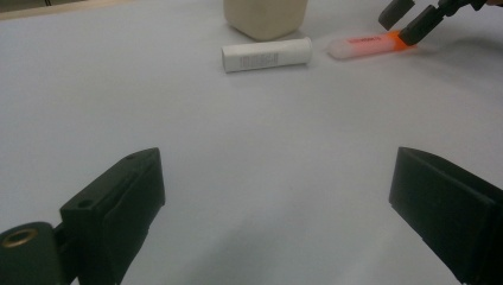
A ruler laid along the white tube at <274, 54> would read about 8.7 cm.
